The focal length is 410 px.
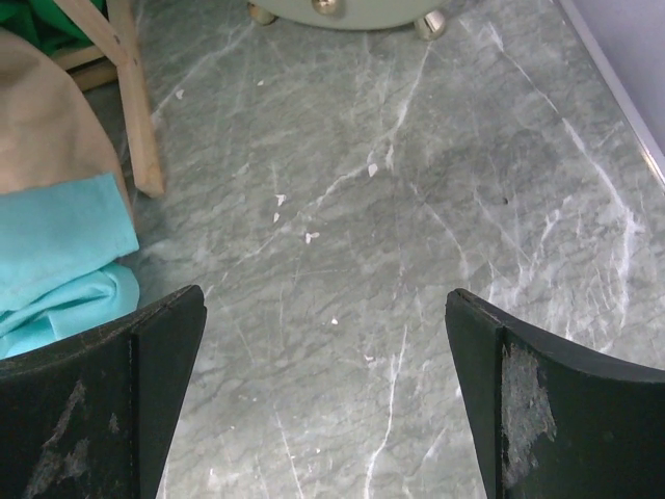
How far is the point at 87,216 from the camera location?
303mm

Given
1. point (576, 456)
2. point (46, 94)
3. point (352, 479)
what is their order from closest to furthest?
point (576, 456) → point (352, 479) → point (46, 94)

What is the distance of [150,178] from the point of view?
0.332 meters

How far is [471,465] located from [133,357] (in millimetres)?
243

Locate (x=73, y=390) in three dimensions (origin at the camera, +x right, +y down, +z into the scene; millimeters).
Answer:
(-49, 27, 75)

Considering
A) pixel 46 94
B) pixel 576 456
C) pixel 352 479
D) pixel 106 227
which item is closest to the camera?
pixel 576 456

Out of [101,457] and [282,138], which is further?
[282,138]

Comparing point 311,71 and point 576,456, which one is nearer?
point 576,456

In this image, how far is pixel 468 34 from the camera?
0.352 metres

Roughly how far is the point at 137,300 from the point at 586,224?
1.099 feet

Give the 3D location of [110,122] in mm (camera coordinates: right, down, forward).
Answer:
(-209, -113, 369)

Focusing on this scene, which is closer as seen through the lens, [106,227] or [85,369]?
[85,369]

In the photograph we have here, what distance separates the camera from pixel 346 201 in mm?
324

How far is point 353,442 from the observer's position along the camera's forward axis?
0.905 feet

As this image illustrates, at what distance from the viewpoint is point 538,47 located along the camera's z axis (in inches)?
13.41

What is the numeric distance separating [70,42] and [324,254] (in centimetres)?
28.3

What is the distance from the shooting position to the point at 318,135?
0.343 m

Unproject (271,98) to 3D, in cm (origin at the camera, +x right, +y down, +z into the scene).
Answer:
(-6.0, -13.1, 35.9)

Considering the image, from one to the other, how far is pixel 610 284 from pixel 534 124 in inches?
5.29

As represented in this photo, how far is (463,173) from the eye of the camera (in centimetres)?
31.8

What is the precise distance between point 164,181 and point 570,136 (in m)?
0.334

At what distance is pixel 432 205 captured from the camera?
314 mm

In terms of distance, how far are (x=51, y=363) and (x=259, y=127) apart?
1.007 ft
